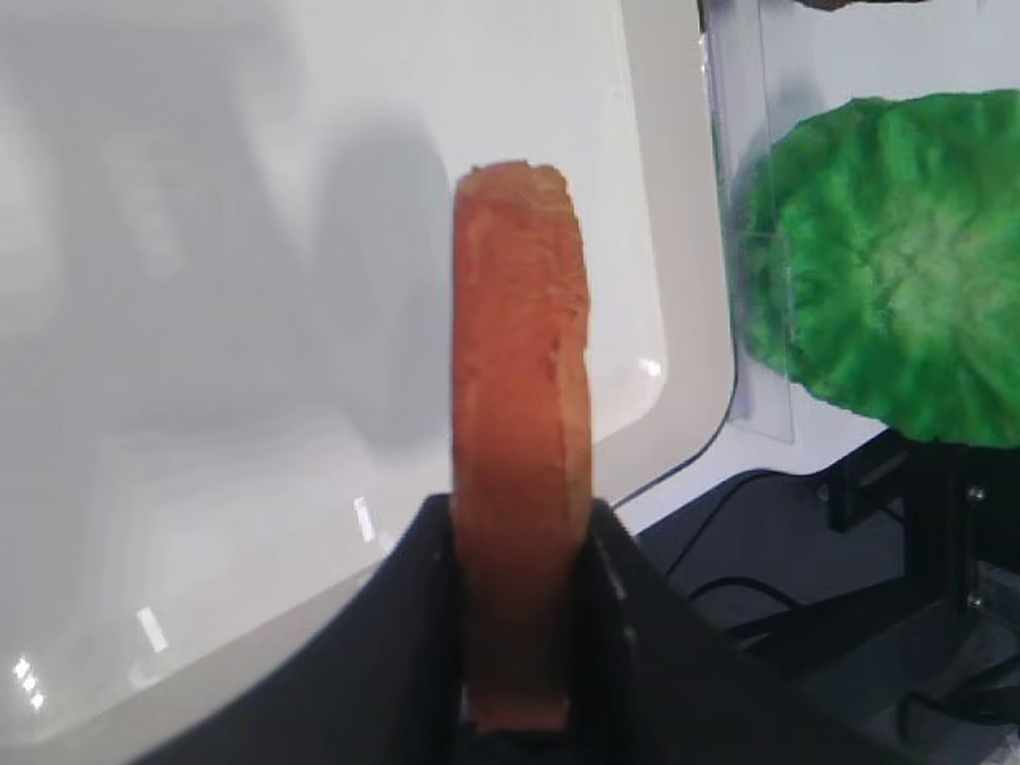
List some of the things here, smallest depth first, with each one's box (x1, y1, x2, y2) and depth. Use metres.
1. white tray: [0, 0, 733, 765], 0.196 m
2. clear plastic container: [704, 0, 1020, 443], 0.289 m

